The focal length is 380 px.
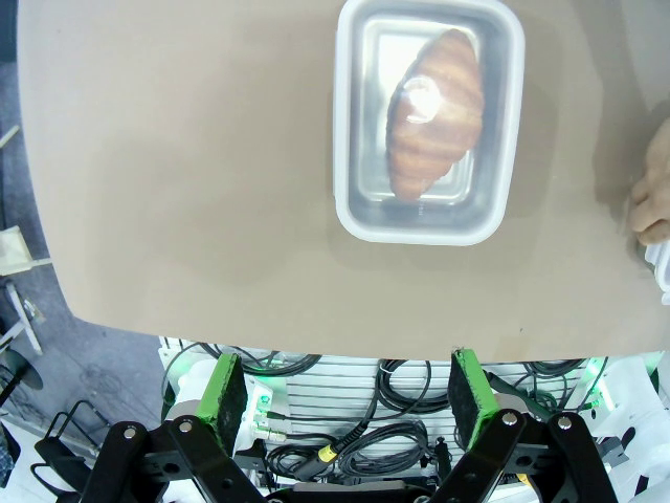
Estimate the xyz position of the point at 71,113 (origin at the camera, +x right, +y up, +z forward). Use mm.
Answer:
(-280, 152, 316)

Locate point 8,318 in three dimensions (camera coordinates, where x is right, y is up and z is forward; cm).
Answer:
(-210.3, -39.5, 177.8)

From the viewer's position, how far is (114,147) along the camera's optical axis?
33.2cm

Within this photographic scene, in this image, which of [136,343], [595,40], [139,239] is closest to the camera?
[595,40]

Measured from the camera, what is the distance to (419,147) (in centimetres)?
27.4

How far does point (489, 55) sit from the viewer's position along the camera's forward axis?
0.863ft

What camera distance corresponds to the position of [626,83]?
0.262m

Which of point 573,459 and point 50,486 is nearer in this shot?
point 573,459

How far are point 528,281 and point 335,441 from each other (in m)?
0.523

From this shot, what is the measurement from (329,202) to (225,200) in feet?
0.330

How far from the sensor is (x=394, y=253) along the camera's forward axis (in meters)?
0.368

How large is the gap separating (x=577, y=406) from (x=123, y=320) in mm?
840

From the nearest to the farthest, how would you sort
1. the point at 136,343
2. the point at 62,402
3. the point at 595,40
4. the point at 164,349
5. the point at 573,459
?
the point at 573,459 < the point at 595,40 < the point at 164,349 < the point at 136,343 < the point at 62,402

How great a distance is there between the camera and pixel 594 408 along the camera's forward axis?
610mm

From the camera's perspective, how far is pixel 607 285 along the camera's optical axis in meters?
0.368

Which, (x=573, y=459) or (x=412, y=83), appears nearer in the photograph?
(x=573, y=459)

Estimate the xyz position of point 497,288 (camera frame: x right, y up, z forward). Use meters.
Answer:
(0.174, -0.034, 0.380)

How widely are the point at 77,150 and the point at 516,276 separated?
1.612 ft

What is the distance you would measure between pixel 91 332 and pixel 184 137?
1.867 m

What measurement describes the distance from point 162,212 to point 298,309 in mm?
179

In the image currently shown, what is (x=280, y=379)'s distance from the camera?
649 millimetres

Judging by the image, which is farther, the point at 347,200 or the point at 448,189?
the point at 448,189

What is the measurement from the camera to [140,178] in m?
0.348
